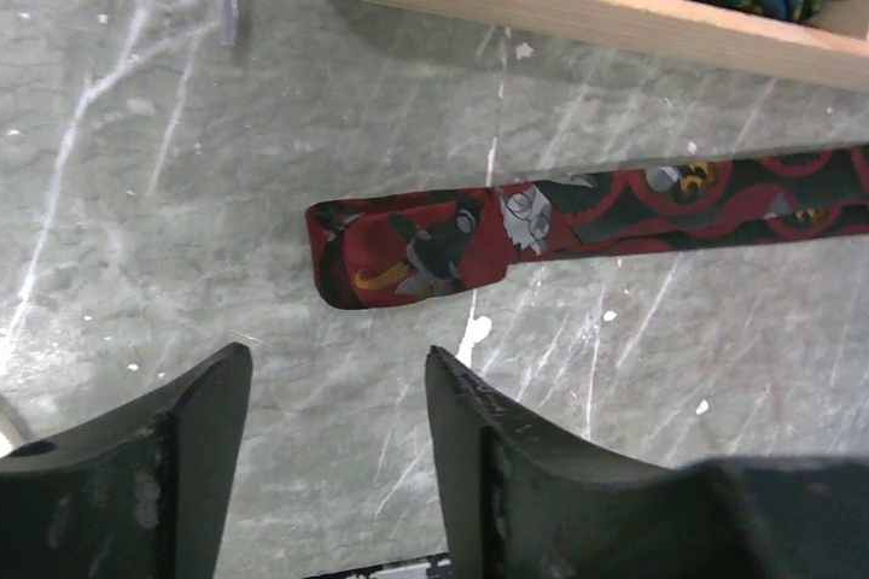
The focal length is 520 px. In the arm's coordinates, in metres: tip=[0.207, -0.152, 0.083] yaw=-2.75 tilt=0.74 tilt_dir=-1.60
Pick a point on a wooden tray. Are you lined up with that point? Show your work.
Wooden tray: at (680, 29)
Going straight down, the gripper lands at: (281, 296)
Error right in the picture ~ 0.149 m
Error up in the picture ~ 0.106 m
Picture right, in the arm's axes = (cos(yaw), sin(yaw)) = (cos(-2.75), sin(-2.75)) = (-0.924, -0.382)
Picture up, in the arm's axes = (-sin(yaw), cos(yaw)) = (0.382, -0.924)
Move = error right * picture right + error up * picture up = 0.149 * (-0.924, -0.382) + 0.106 * (0.382, -0.924) = (-0.097, -0.155) m
Goal = tip + move = (0.207, -0.152) + (-0.097, -0.155) = (0.110, -0.307) m
Distance to move = sqrt((-0.097)**2 + (-0.155)**2) = 0.183 m
Lined up (within 0.02 m)? 0.183 >= 0.02, so no
